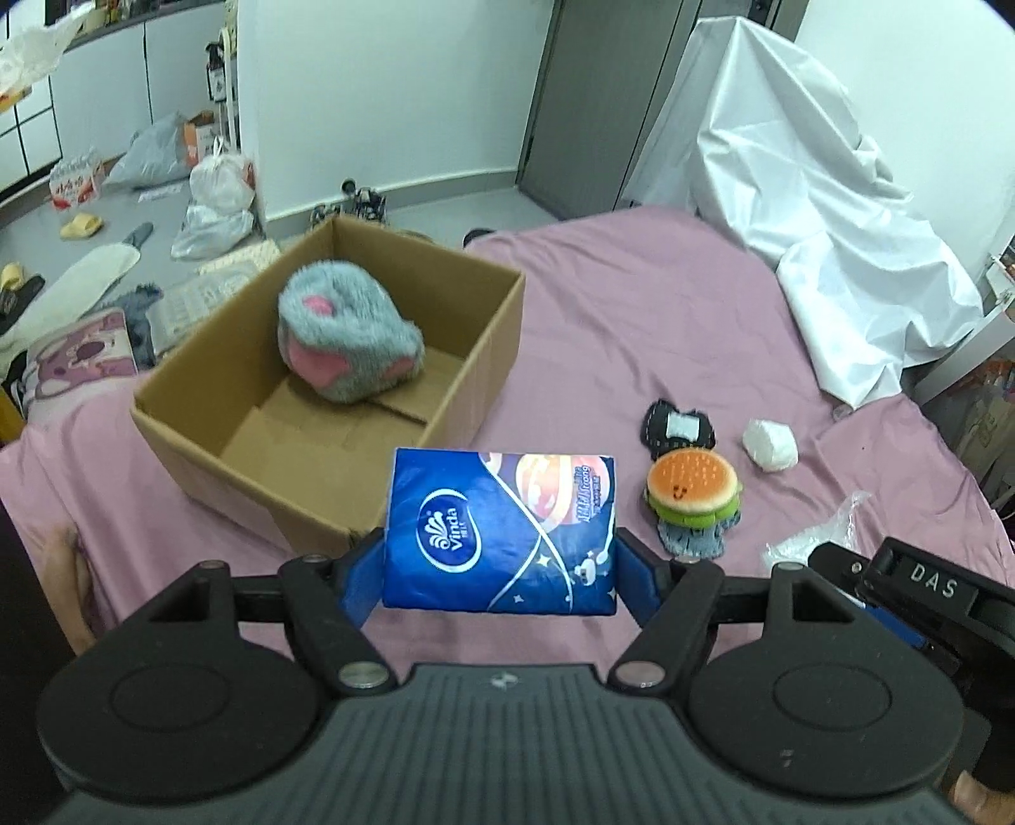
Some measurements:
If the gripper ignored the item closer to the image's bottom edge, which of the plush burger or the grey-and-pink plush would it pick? the grey-and-pink plush
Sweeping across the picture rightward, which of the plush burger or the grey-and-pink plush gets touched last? the plush burger
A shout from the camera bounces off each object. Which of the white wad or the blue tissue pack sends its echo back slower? the white wad
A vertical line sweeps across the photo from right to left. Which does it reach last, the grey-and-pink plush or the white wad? the grey-and-pink plush
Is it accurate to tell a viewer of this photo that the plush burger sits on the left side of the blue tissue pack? no
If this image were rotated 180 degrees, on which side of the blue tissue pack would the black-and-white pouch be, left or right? left
